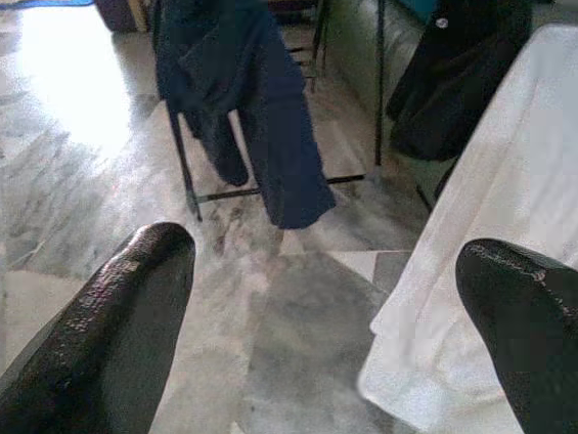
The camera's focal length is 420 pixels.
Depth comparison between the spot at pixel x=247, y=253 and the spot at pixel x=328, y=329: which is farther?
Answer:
the spot at pixel x=247, y=253
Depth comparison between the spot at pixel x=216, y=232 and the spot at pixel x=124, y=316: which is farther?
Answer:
the spot at pixel x=216, y=232
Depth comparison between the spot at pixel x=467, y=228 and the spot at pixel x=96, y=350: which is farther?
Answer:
the spot at pixel x=467, y=228
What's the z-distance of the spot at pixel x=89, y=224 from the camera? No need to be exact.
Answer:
1.12 metres
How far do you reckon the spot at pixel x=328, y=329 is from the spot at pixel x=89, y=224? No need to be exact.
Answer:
0.68 metres
